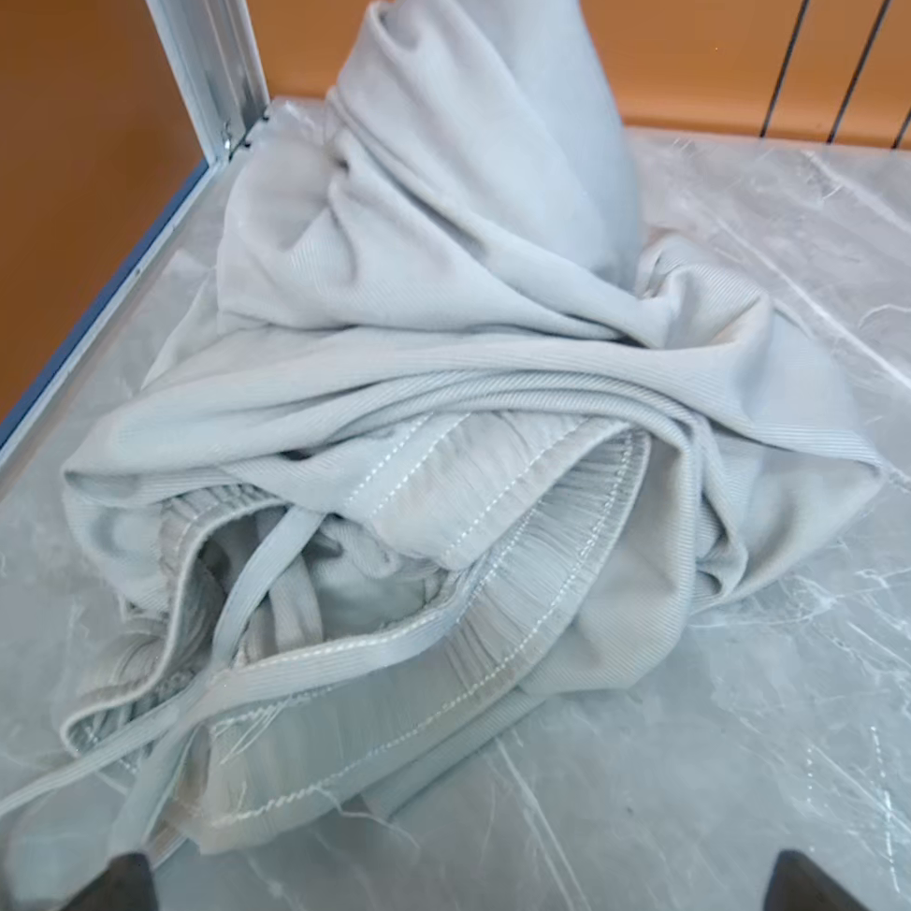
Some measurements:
find the forward offset of the cloth at 482,438 from the fingertips along the gripper's pointing direction
Use inches. Answer: 3.4
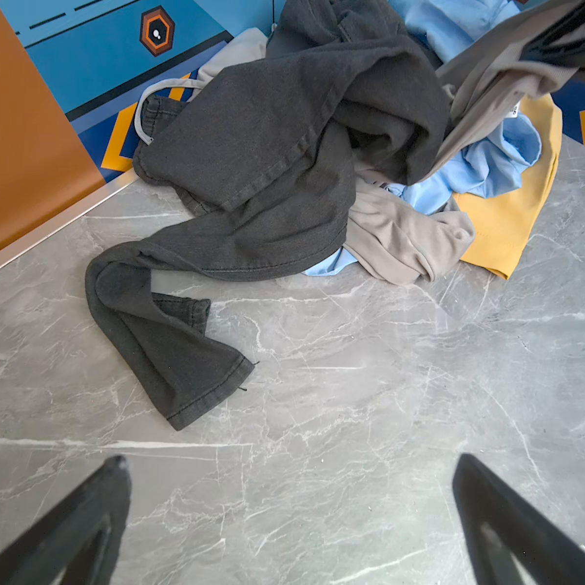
find the forward offset of the dark charcoal garment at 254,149 from the fingertips along the gripper's pointing direction
Use inches. Answer: 13.3
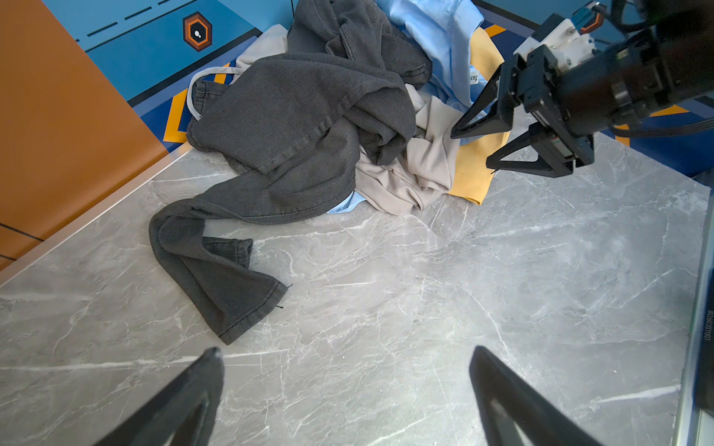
find the forward offset of the dark charcoal garment at 286,123 from the fingertips along the gripper's pointing direction
Use inches. Answer: 12.9
